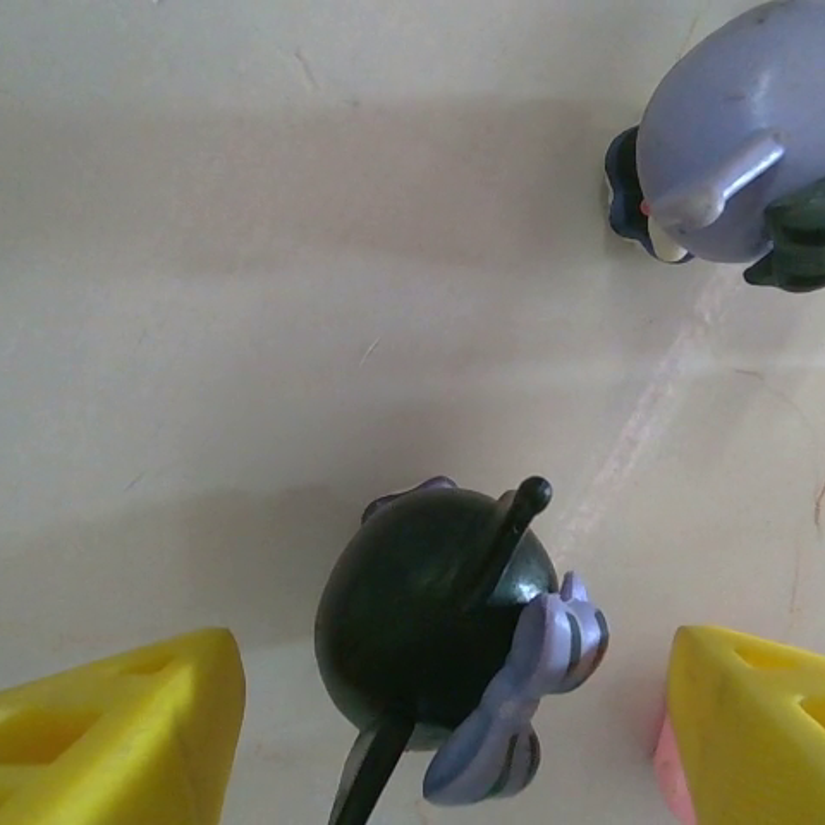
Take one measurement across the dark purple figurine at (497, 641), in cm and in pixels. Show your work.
Real size ≈ 4.0 cm
Opposite edges: (316, 657), (607, 632)
Apparent size = √((607 − 316)² + (657 − 632)²) = 292 px
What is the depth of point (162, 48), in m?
0.115
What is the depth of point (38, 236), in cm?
11.7
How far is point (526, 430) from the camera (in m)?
0.135
